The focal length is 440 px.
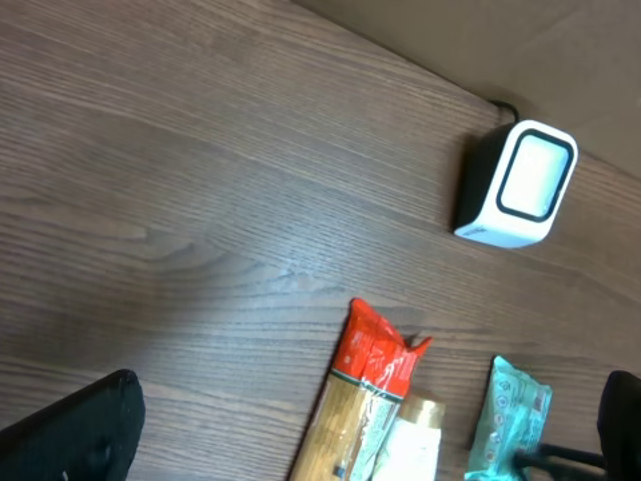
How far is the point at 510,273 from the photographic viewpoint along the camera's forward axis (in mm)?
493

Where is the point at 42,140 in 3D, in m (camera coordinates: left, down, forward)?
(0.223, -0.080, 0.371)

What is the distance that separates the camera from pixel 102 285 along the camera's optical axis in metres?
0.38

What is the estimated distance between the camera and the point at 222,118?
0.41 metres

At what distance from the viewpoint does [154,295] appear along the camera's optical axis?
0.39 m

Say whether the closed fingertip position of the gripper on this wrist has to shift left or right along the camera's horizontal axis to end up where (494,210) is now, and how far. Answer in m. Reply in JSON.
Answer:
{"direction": "right", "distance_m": 0.163}

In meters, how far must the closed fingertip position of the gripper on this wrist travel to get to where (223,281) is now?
0.32

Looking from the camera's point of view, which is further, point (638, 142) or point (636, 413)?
point (638, 142)

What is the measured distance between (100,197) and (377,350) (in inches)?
10.81

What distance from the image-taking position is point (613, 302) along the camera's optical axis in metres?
0.54

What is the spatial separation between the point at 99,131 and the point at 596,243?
0.57 meters

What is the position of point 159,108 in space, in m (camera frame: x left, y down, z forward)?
(0.140, -0.116, 0.396)

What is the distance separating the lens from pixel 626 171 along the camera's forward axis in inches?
21.69

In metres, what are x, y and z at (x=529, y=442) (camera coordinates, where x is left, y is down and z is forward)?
(-0.240, 0.233, 0.473)

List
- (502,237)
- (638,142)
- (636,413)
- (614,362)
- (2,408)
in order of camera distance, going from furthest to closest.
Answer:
(614,362) → (638,142) → (502,237) → (2,408) → (636,413)

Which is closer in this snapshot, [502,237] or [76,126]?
[76,126]

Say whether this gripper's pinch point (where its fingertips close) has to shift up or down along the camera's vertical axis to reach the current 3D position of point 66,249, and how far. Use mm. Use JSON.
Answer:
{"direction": "up", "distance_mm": 27}

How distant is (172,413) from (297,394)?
0.11 meters

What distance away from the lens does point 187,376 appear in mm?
391

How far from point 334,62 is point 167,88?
16.3 centimetres

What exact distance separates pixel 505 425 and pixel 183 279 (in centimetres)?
38.1

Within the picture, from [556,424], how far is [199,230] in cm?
47.1

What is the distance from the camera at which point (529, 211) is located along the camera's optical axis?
1.382 ft

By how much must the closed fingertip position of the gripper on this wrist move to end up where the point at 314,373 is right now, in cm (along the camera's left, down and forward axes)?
(1.4, 9.5, 32.8)

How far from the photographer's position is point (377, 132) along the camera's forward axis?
0.45 m

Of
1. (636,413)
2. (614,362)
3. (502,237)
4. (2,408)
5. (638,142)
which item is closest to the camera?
(636,413)

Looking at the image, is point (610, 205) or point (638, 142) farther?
point (610, 205)
